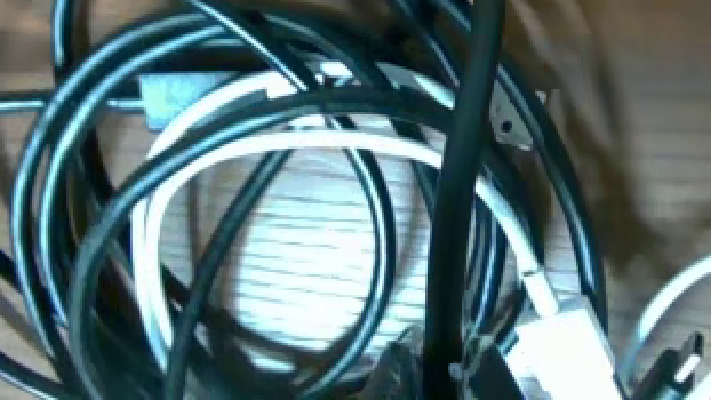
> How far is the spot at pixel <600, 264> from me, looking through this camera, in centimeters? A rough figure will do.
14 cm
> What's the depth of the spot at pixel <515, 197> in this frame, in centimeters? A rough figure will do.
15 cm
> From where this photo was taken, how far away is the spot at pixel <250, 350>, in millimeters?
185 mm
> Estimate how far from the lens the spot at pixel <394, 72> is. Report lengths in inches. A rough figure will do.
6 in
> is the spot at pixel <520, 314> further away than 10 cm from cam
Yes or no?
Yes
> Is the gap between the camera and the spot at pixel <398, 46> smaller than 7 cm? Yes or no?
No
